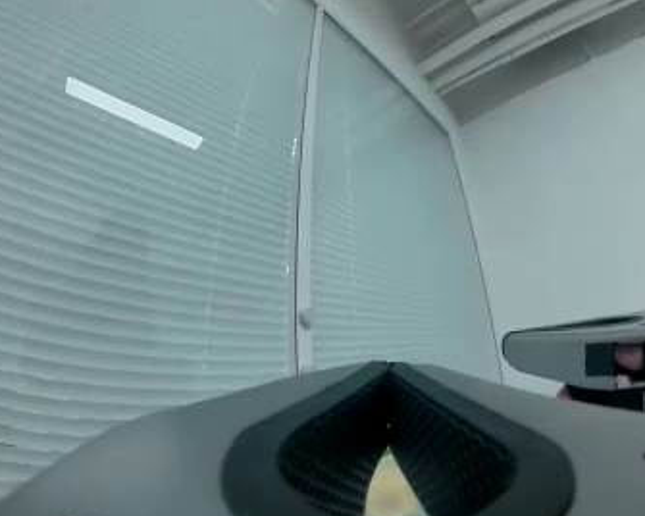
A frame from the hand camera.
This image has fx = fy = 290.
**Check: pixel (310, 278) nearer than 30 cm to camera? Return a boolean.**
false

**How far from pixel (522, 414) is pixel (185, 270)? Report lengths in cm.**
49.0 cm

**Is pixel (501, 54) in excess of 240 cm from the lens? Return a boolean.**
false

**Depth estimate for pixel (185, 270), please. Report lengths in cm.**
46.9 cm

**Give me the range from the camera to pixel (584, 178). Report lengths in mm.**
1133 mm

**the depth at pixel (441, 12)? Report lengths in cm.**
168.7 cm

